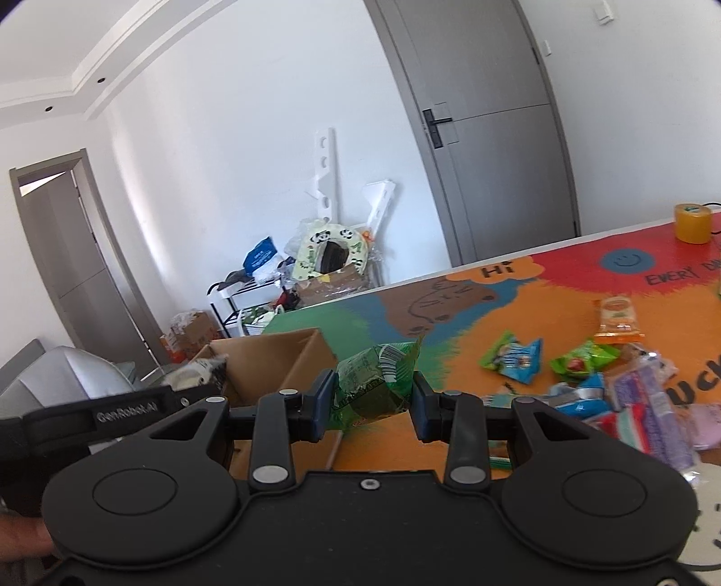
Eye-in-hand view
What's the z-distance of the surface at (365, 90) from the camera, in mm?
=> 1629 mm
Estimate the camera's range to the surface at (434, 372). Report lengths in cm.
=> 35.1 cm
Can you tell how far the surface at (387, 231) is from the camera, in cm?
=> 197.3 cm
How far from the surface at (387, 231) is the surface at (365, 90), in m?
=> 0.849 m
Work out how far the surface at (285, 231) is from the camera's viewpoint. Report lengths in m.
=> 2.066 m
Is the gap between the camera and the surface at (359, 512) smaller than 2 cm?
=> No
